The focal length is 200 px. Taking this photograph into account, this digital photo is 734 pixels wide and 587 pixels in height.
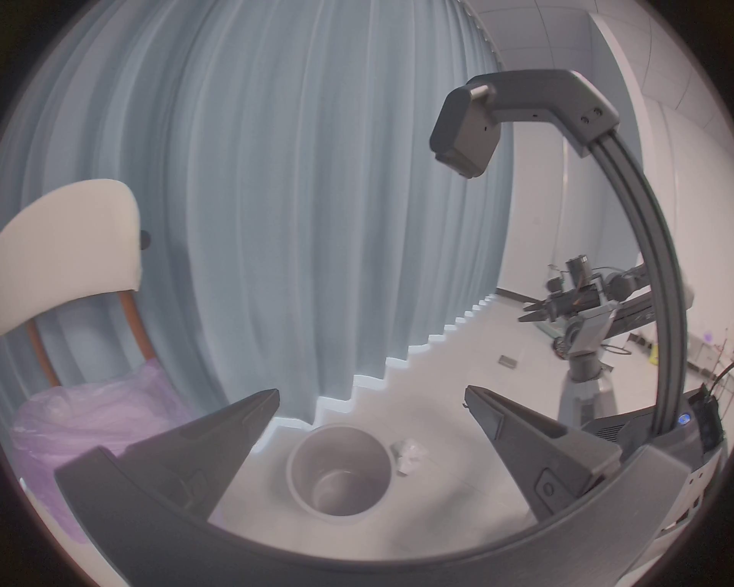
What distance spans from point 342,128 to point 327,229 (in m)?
0.268

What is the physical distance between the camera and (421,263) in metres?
0.822

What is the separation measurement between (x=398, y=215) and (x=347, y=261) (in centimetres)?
25.8

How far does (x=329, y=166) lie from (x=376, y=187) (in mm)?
192

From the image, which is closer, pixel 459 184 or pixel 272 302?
pixel 272 302

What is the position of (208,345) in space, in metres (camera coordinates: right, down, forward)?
(-0.325, 0.105, 0.333)

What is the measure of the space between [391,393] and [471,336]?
0.787m

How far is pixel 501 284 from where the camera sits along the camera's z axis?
2023 millimetres

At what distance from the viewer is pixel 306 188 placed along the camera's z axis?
1.485ft

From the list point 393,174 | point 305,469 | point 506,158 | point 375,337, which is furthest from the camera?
point 506,158

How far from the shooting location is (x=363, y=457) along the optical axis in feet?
1.292

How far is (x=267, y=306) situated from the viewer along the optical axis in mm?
441

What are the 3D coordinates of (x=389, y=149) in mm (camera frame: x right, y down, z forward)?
(72, -463, 543)

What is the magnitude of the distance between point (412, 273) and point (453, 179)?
524mm

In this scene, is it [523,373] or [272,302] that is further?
[523,373]

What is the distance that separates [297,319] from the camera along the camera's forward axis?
1.520 feet

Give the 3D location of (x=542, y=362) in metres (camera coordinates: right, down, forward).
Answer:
(1.122, 0.437, 0.971)

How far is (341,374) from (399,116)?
88.6 cm

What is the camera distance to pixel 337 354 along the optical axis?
60.4 centimetres

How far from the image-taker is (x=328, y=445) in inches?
16.21

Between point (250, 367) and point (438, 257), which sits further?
point (438, 257)

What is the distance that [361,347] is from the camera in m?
0.815

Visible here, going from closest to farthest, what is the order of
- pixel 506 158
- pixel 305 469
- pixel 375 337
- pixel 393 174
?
pixel 305 469 → pixel 393 174 → pixel 375 337 → pixel 506 158
